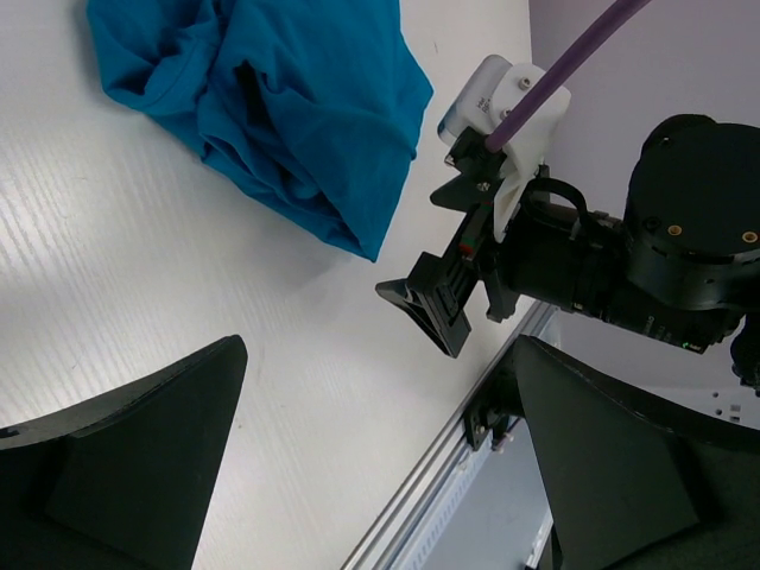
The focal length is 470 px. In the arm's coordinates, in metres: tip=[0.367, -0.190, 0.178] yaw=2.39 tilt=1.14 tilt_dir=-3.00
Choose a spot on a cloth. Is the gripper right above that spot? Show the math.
Cloth: at (299, 97)
Spot straight below the gripper: (109, 312)
Offset right in the picture ≈ 0.077 m
Offset up in the picture ≈ 0.117 m
Picture right, in the arm's axes = (cos(yaw), sin(yaw)) = (cos(2.39), sin(2.39)) = (-0.731, 0.683)
Picture up, in the arm's axes = (-sin(yaw), cos(yaw)) = (-0.683, -0.731)
Move = offset right · picture right + offset up · picture up = 0.077 · (-0.731, 0.683) + 0.117 · (-0.683, -0.731) = (-0.136, -0.033) m
New position = tip + move = (0.367, -0.190) + (-0.136, -0.033) = (0.231, -0.223) m
Length of the move = √((-0.136)² + (-0.033)²) = 0.140 m
Lined up (within 0.02 m)? 0.140 ≥ 0.02, so no
